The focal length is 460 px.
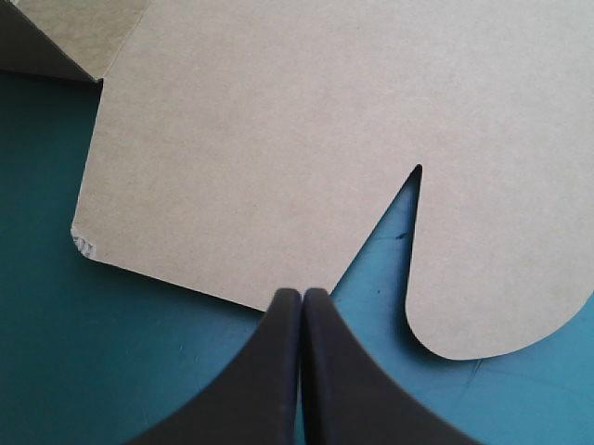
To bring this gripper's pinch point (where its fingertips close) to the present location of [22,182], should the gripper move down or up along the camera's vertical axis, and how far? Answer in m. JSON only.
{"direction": "up", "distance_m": 0.042}

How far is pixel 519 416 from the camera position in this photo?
0.19m

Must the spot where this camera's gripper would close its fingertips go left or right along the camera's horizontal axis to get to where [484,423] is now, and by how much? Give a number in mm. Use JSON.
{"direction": "right", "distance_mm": 76}

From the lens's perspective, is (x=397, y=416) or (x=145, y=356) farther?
(x=145, y=356)

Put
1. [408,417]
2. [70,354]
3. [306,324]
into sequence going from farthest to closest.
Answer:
1. [70,354]
2. [306,324]
3. [408,417]

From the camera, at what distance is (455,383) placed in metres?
0.19

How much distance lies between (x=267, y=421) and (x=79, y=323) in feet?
0.59

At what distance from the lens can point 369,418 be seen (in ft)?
0.21

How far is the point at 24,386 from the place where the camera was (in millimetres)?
202

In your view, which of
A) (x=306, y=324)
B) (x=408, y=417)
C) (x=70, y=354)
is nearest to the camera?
(x=408, y=417)

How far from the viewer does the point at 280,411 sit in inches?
2.65

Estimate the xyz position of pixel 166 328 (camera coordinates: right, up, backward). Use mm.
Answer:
(-60, -60, -216)

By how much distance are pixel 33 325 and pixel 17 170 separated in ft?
0.29

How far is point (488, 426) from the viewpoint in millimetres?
188

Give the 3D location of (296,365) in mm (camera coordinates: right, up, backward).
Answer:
(0, -32, -90)

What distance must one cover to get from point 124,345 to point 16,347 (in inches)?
1.88

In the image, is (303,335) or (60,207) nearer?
(303,335)

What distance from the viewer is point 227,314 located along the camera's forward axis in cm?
21.6

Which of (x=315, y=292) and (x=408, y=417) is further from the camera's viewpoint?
(x=315, y=292)

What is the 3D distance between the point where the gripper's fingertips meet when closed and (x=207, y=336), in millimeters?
105

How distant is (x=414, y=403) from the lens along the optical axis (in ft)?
0.23

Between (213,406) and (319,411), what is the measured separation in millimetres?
16

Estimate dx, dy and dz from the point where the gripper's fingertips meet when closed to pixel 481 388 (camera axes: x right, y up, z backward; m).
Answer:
(0.076, -0.046, -0.070)

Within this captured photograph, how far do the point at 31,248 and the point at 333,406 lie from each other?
21.1cm

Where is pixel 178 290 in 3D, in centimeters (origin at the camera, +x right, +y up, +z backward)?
(-5.6, -4.3, -22.0)

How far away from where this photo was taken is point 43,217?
0.779 feet
